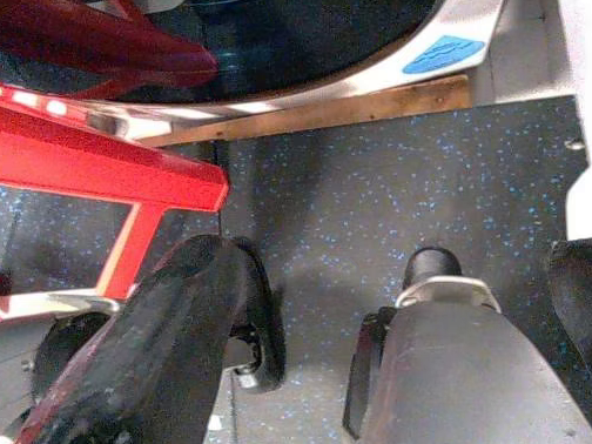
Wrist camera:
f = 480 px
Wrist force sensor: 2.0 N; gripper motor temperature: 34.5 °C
what is distance of the speckled dark floor @ (417, 188) to the camera
Give it in meters. 0.579
What's the camera's distance to the surface at (311, 31)? Give it in meters. 0.544
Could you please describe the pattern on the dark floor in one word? Speckled
Depth reading at the surface at (421, 267)? Give it in meters. 0.557
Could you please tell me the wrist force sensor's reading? 2.0 N
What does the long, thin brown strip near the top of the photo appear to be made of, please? Wood
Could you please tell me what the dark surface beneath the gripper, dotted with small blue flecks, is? A floor
